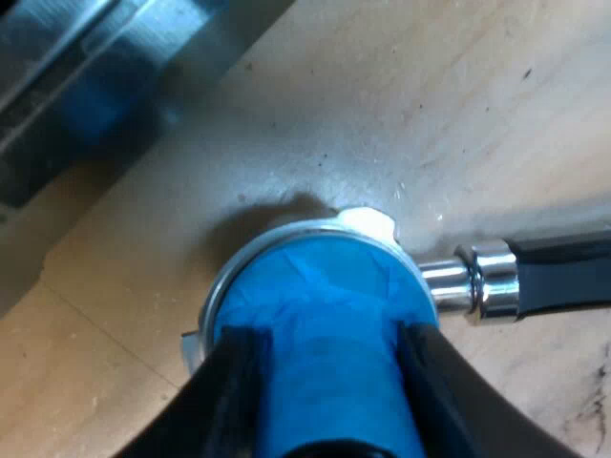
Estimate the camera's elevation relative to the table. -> It's 6.9 inches up.
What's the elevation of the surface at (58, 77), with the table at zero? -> Its height is 2.2 inches.
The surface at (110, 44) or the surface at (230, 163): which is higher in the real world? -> It's the surface at (110, 44).
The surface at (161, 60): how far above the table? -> It's 2.0 inches up.
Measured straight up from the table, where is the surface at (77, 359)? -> Its height is 0.0 inches.
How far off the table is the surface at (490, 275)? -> Its height is 0.9 inches.
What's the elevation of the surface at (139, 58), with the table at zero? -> It's 2.1 inches up.
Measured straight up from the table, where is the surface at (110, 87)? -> Its height is 2.1 inches.
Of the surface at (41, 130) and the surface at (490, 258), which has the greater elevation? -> The surface at (41, 130) is higher.
